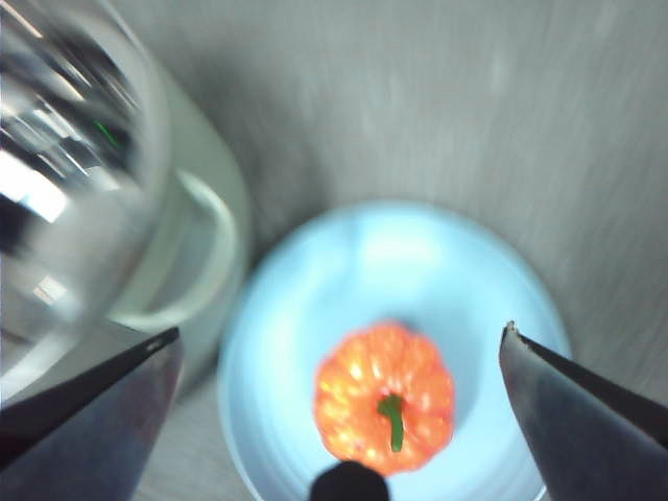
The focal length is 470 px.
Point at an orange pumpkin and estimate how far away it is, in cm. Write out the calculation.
Position in the image: (386, 388)
Endpoints: (315, 399), (453, 399)
Span in pixels = 453 - 315 = 138 px
True span ~ 6.9 cm
Distance from the camera = focal length * true span / span in pixels = 470 * 6.9 / 138 = 23.5 cm
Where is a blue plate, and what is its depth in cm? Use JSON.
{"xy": [411, 263], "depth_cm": 30.9}
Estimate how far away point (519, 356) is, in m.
0.12
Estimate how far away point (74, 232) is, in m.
0.35
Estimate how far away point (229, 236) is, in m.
0.21
